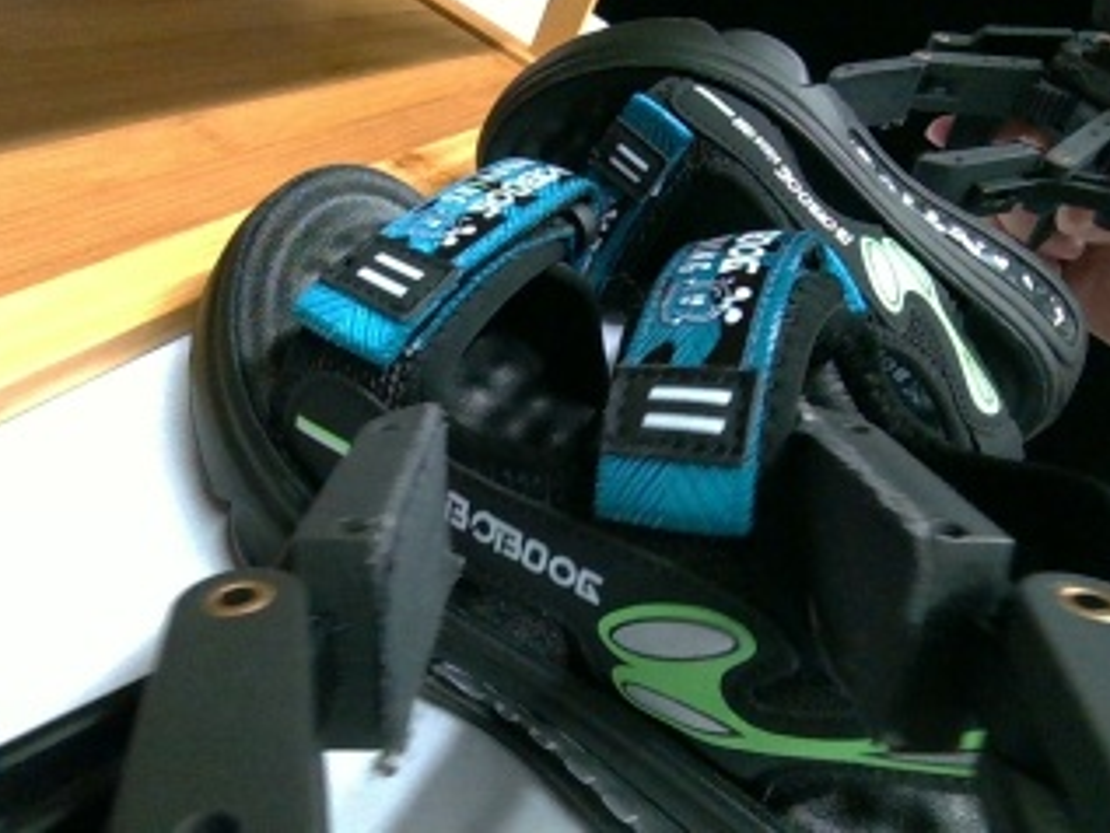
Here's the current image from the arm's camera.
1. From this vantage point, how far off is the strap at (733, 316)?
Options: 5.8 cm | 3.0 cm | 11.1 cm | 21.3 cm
11.1 cm
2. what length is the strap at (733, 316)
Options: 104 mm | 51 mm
51 mm
